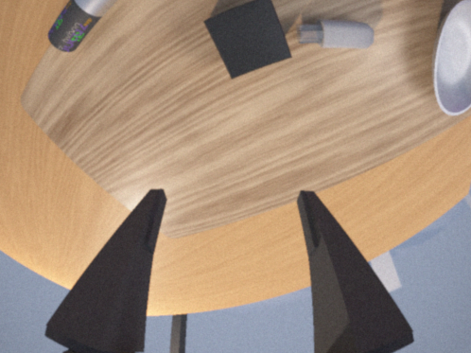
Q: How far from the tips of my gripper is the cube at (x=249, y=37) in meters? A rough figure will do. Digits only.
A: 0.08
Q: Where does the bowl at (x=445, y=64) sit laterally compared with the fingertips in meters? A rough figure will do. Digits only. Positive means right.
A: 0.20
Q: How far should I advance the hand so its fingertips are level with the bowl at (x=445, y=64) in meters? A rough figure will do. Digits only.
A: 0.08
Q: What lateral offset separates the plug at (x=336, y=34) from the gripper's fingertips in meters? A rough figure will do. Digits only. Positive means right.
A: 0.06
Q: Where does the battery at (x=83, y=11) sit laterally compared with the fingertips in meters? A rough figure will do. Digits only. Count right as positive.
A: -0.08
